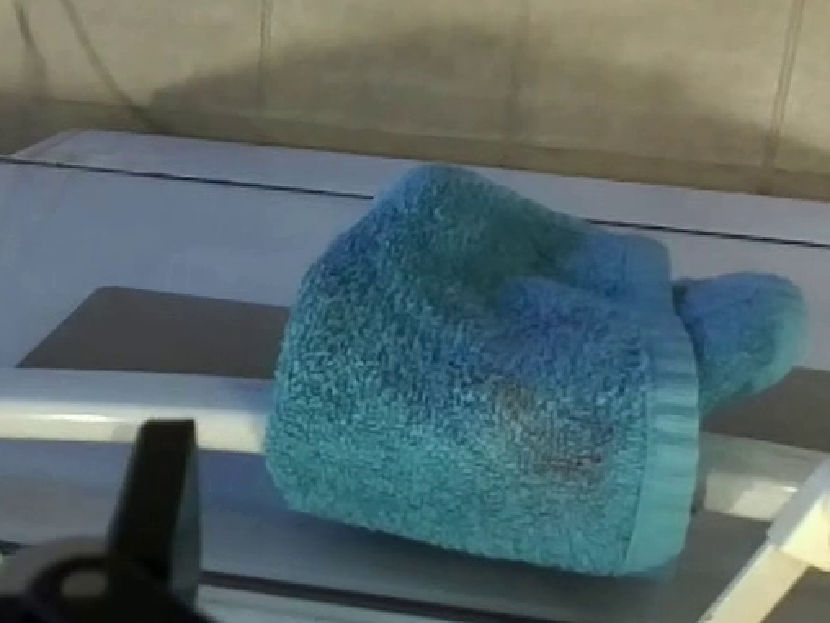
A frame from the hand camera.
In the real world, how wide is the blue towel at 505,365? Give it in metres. Close to 0.118 metres.
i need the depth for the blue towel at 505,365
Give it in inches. 13.0 inches or so.
